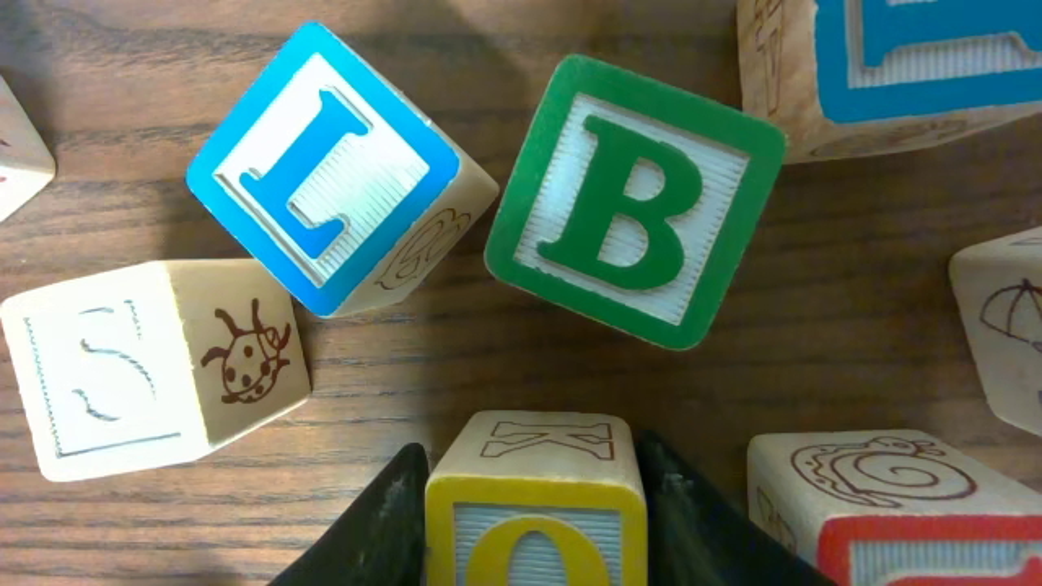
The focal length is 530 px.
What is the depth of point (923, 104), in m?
0.06
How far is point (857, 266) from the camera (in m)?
0.09
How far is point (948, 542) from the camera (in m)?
0.06
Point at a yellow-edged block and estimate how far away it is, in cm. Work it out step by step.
Pixel: (538, 513)
Opposite edges: (427, 498), (643, 498)
Size in the image = 643 - 427 = 216 px
Actual size: about 2.9 cm
Distance = focal length * actual size / size in the image = 530 * 2.9 / 216 = 7.1 cm
